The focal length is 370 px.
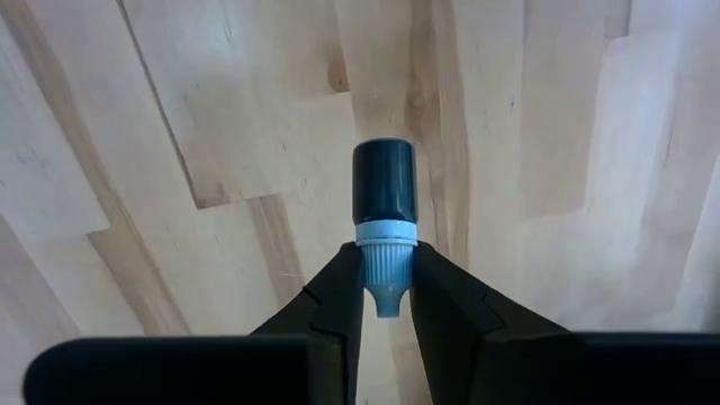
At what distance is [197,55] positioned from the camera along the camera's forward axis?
16.0 centimetres

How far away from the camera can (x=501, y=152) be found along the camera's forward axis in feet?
0.659

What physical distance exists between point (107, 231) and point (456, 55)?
0.643 ft

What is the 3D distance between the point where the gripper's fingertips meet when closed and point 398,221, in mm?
17

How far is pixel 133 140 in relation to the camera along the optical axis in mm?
170

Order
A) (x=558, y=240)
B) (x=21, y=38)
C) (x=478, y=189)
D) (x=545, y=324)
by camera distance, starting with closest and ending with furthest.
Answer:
(x=545, y=324)
(x=21, y=38)
(x=478, y=189)
(x=558, y=240)

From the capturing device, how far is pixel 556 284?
247 millimetres

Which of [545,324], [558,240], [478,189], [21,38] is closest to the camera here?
[545,324]

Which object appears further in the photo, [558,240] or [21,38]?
[558,240]

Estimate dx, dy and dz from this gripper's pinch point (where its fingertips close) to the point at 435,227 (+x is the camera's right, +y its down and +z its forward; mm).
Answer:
(35, -2, 106)

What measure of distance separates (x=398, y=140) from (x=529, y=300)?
200mm

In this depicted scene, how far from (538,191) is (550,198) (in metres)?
0.010

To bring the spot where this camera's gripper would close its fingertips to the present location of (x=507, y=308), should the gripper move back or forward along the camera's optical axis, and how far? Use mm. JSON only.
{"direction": "back", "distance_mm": 42}

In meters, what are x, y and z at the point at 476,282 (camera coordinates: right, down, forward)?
(0.025, 0.018, 0.078)

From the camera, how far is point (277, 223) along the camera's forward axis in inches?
7.81

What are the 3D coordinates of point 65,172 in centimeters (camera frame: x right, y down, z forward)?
(-13.8, -1.3, 17.1)

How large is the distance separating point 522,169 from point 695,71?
10.6cm

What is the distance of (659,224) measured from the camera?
0.239 m

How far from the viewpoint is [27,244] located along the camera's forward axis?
18.3cm

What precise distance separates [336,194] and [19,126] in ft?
0.480

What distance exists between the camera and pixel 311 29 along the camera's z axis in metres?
0.162

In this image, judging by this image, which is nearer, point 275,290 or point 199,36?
point 199,36

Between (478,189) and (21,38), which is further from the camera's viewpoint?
(478,189)

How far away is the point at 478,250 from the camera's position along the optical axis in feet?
0.741

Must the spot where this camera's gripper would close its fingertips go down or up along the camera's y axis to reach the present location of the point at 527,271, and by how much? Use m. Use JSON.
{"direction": "down", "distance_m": 0.028}

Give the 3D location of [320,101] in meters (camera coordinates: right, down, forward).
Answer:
(-0.018, -0.047, 0.176)

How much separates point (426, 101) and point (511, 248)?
0.361ft
